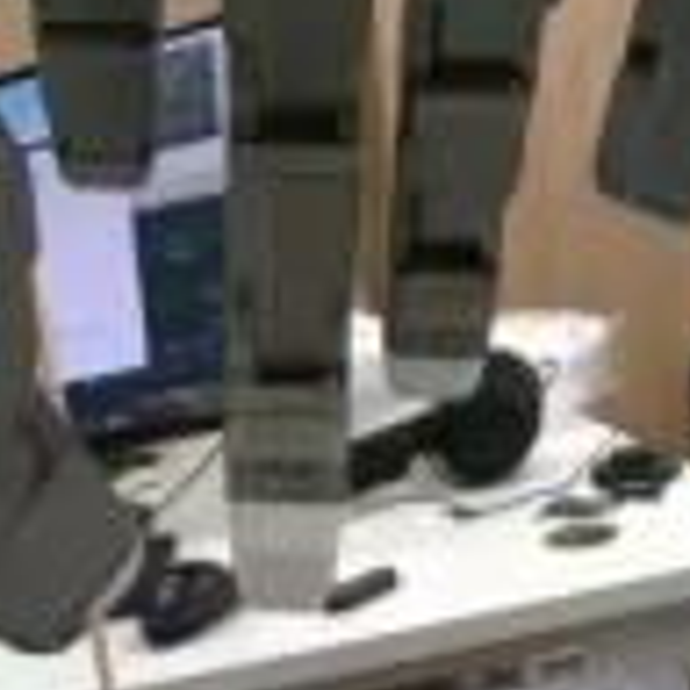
The camera sees the spot at column 89, row 219 at a depth of 41.2 inches.
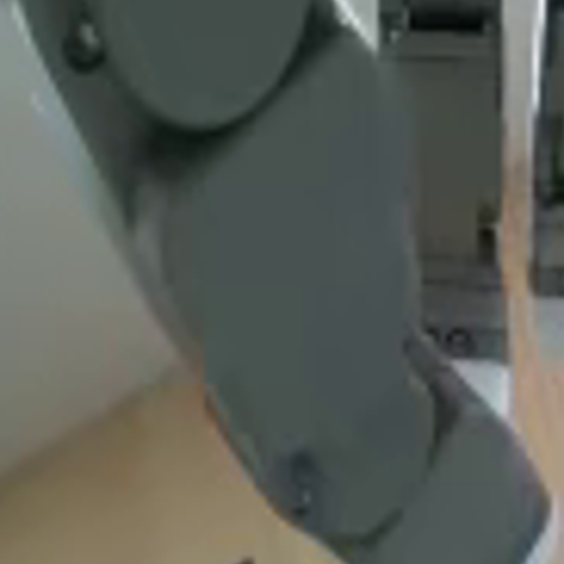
The camera sees the spot at column 158, row 418 at a depth of 143.1 inches.
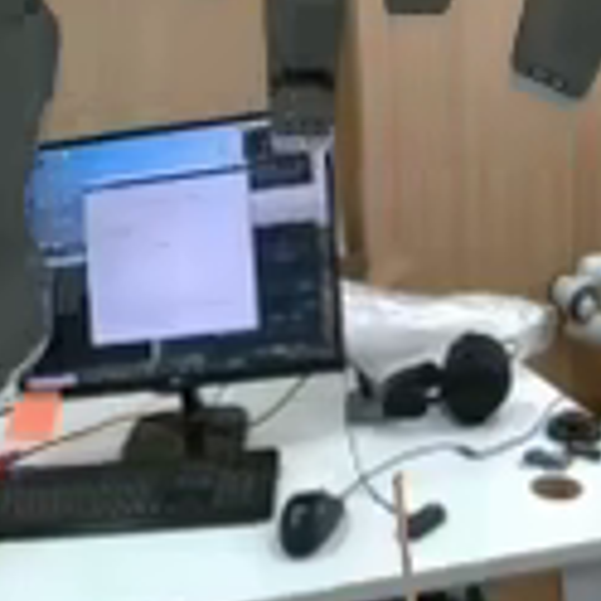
The camera sees the spot at column 550, row 128 at a depth of 105.7 inches.
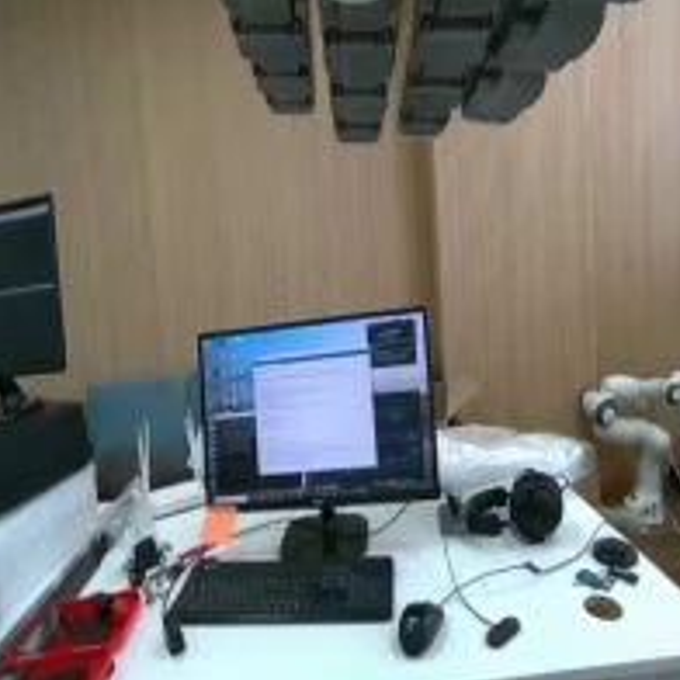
The camera sees the spot at column 8, row 671 at a depth of 32.3 inches.
